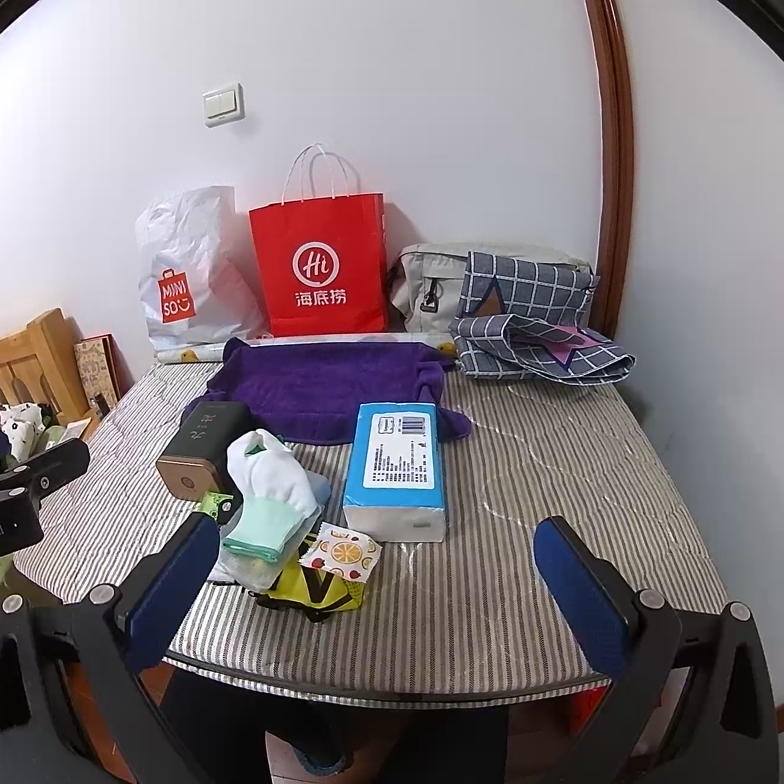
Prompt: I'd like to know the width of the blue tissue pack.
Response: 8.8 cm

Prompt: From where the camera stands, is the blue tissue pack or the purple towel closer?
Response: the blue tissue pack

